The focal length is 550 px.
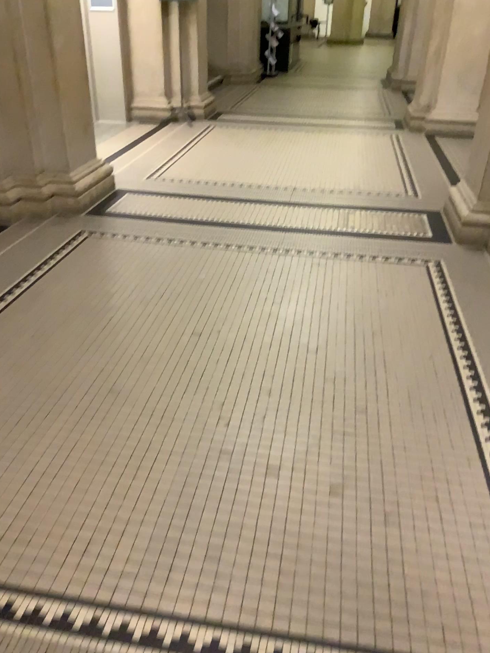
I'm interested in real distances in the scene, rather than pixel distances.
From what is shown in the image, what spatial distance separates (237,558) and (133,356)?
1.15 metres

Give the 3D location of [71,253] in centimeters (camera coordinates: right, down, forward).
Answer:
(-112, -47, 354)

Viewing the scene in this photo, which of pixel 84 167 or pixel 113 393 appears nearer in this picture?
pixel 113 393

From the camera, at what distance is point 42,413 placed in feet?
7.05

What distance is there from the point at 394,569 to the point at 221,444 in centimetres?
72

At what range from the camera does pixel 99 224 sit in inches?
158

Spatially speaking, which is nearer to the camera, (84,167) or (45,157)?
(45,157)

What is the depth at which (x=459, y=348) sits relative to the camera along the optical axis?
2.63 metres

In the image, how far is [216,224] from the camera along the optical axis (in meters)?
4.04

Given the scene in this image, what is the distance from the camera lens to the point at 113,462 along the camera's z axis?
6.33ft

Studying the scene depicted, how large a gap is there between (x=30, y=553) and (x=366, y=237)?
3013 mm

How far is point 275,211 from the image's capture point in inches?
171

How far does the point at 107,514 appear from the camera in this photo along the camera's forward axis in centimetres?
174

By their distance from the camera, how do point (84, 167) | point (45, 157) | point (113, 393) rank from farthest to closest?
point (84, 167) > point (45, 157) > point (113, 393)

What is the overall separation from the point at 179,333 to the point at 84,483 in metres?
1.01

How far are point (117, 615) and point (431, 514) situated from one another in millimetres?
998

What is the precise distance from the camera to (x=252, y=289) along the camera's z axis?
314 centimetres

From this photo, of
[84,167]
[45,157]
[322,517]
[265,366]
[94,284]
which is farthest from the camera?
[84,167]

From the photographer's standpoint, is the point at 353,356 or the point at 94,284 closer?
the point at 353,356

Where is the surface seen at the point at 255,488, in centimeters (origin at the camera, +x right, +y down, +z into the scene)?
(3, 54, 184)

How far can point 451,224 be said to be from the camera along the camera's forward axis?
13.1 feet

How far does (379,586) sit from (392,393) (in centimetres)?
94

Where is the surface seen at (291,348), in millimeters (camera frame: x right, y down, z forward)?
(220, 106, 2606)
